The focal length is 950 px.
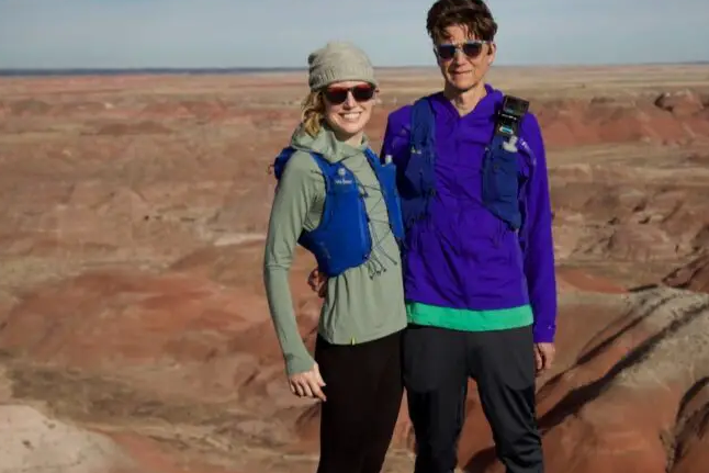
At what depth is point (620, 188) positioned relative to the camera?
44.7 metres

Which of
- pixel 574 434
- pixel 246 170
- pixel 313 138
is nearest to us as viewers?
pixel 313 138

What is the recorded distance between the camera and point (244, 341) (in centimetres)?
2606

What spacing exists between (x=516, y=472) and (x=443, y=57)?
1.94 m

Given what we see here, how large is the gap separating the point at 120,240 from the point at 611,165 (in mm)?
32862

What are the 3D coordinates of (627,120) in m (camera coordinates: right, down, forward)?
(22.39, -9.56, 77.16)

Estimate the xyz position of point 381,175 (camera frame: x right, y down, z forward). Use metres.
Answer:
(0.11, -0.26, 4.00)

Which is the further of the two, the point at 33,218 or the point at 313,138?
the point at 33,218

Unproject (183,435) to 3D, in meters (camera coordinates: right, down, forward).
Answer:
(-3.84, 4.48, 21.52)

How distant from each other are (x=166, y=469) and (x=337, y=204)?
511 inches

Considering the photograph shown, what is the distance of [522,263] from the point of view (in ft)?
14.0

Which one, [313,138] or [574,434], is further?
[574,434]

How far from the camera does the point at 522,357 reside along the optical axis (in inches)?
164

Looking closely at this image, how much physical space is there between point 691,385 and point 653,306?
9.82 ft

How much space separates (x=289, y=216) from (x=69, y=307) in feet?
83.7

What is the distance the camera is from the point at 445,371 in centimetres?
405

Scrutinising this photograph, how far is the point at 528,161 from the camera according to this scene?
4076 millimetres

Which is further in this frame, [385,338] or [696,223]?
[696,223]

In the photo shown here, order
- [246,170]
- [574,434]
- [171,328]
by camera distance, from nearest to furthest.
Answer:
[574,434]
[171,328]
[246,170]

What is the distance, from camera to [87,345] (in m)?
26.4

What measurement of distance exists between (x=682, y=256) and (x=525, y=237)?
35.7 meters

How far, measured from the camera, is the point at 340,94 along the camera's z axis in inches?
152

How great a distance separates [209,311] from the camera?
27.5 m
